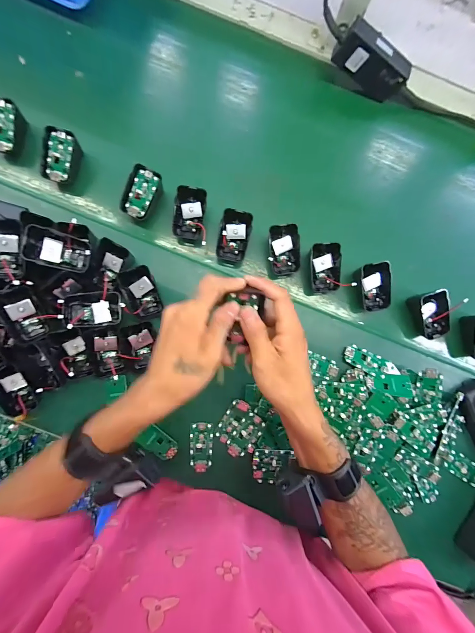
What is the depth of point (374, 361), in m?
0.40
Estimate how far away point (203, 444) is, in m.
0.39
